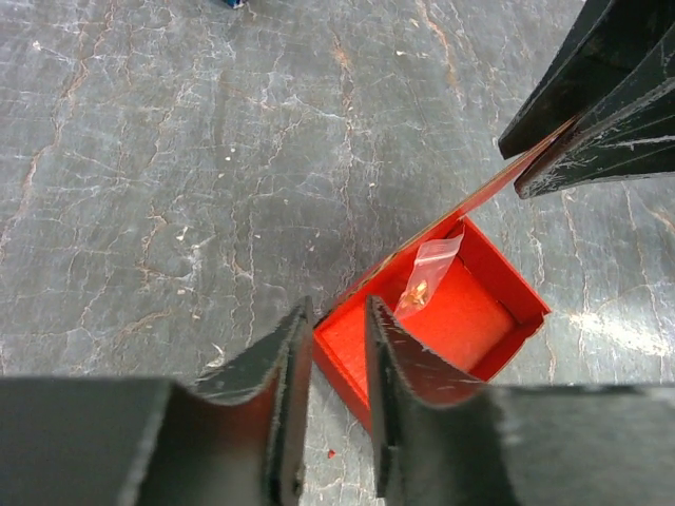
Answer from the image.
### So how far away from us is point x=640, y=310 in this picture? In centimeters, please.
About 32 cm

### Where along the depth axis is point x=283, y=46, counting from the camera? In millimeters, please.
About 309 mm

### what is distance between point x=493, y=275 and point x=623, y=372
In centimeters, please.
About 13 cm

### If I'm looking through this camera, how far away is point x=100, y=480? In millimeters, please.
About 29 mm

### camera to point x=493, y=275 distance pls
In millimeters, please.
About 267 mm

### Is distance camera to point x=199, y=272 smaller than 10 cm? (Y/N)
N

